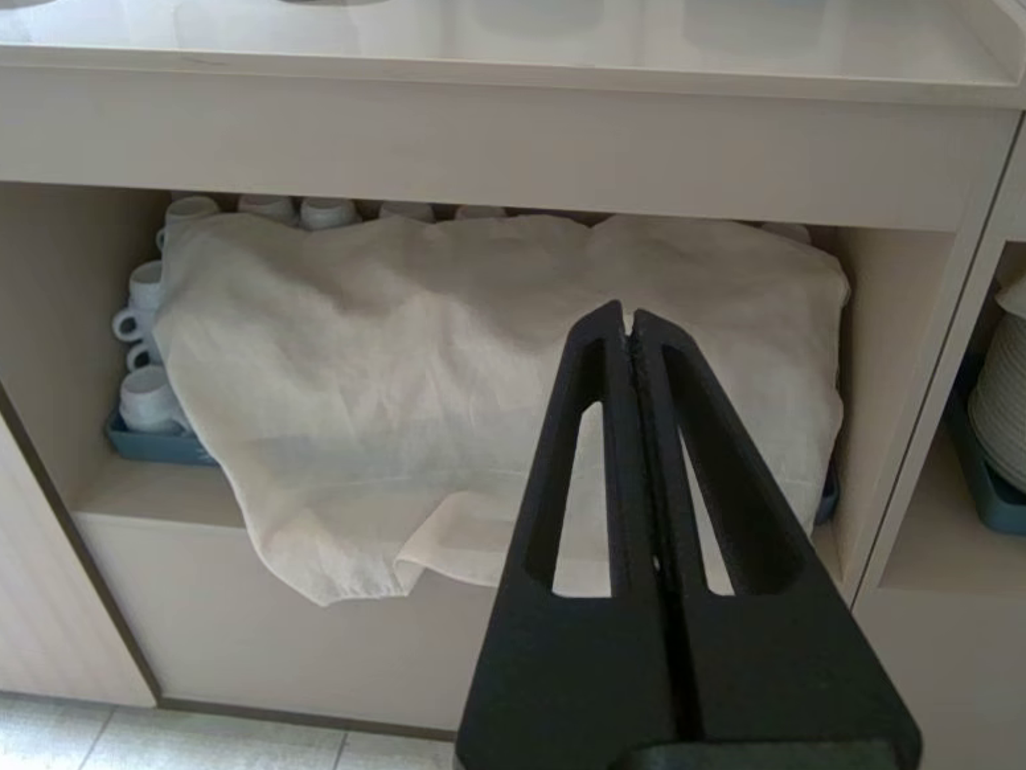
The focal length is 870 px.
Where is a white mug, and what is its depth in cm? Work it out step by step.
Location: (150, 406)
Edge pixels: (133, 371), (161, 432)
Apparent size = √((161 - 133)² + (432 - 371)²) = 67 px
Actual size ≈ 7.7 cm
Distance = focal length × actual size / apparent size = 870 × 7.7 / 67 = 100.0 cm
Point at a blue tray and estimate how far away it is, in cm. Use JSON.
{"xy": [1002, 503], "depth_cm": 89.2}
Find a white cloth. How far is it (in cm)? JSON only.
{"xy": [361, 340], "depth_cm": 89.0}
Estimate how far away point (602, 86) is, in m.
0.569
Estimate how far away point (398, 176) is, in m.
0.633
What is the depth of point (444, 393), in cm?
88.1
